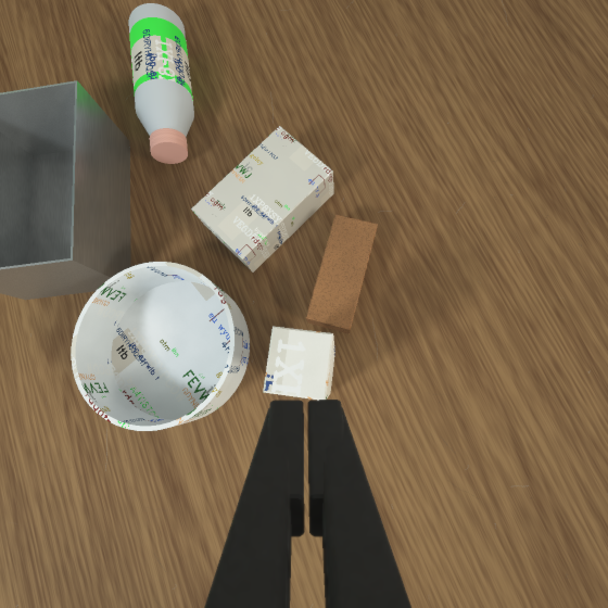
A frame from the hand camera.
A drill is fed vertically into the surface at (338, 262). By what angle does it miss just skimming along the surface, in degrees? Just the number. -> 90
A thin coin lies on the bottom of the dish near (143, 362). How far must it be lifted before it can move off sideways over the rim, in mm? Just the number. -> 44
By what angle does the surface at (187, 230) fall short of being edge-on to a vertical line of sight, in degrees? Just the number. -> 90
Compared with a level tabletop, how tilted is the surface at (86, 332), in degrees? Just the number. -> 90
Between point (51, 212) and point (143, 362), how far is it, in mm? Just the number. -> 169
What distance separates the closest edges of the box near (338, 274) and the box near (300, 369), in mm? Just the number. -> 17
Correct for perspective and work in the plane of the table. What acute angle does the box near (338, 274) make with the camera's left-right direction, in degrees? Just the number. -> 74
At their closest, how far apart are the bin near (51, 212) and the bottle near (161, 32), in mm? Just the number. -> 22
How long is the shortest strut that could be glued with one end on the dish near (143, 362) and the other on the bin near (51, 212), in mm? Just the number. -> 11
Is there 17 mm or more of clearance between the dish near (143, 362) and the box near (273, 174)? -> yep
